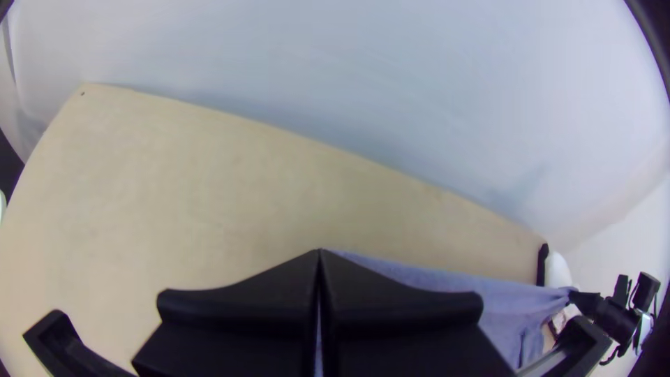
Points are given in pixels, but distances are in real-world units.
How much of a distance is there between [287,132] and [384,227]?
16.7cm

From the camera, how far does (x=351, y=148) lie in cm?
34.5

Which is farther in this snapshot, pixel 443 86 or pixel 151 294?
pixel 443 86

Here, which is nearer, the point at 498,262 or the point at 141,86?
the point at 141,86

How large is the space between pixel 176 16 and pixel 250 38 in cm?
9.4

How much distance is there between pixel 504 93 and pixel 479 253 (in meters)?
0.256

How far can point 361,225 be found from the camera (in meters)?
0.268

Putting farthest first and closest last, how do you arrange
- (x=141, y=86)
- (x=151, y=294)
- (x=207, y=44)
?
1. (x=141, y=86)
2. (x=207, y=44)
3. (x=151, y=294)

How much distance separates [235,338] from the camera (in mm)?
38

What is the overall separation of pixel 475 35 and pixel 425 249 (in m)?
0.270

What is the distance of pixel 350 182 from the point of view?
0.292 m

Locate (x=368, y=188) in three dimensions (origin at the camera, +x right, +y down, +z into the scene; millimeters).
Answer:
(64, -6, 299)

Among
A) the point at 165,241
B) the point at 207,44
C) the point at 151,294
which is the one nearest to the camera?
the point at 151,294

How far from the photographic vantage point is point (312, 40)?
21.4 cm

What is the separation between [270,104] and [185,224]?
17.7cm

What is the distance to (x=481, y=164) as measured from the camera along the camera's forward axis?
35.5cm

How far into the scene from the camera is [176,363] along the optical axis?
0.095ft

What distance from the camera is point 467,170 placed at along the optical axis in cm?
37.2

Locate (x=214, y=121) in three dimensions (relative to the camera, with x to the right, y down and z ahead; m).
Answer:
(-0.124, -0.086, 0.262)

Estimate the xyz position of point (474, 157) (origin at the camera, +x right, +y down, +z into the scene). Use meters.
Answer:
(0.266, -0.060, 0.342)

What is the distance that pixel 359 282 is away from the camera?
62 mm

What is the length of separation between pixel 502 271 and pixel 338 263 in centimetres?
43.9

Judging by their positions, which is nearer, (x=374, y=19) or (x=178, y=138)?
(x=374, y=19)
